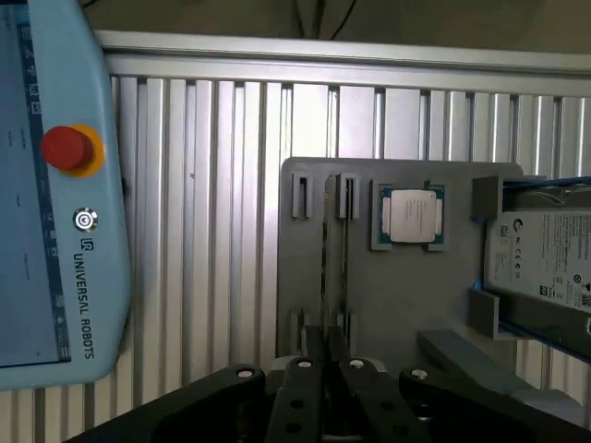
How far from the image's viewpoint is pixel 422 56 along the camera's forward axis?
0.31m

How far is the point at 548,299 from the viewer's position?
23.2 cm

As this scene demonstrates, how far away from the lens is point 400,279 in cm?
30.4

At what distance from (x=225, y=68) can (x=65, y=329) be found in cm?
24.0

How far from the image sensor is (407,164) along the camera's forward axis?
30.4 centimetres

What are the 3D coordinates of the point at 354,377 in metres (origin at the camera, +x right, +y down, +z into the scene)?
(0.017, 0.042, 0.101)

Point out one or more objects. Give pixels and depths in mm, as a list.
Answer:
- desk (213, 185): 306 mm
- red button (67, 149): 238 mm
- pendant (102, 278): 264 mm
- gray holder (397, 305): 304 mm

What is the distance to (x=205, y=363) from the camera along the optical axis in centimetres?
30.5

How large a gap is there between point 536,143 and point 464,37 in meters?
1.06

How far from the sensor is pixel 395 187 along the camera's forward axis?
294 mm

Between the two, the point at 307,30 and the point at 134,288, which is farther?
the point at 307,30

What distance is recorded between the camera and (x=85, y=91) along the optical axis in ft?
0.84

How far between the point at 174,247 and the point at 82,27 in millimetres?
175

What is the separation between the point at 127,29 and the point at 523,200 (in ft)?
4.14

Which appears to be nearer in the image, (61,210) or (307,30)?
(61,210)

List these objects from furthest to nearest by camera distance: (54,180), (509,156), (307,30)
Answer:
(307,30), (509,156), (54,180)

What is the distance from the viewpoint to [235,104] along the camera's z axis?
307mm

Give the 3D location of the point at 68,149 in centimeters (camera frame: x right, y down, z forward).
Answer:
(-14.9, -5.1, 23.8)
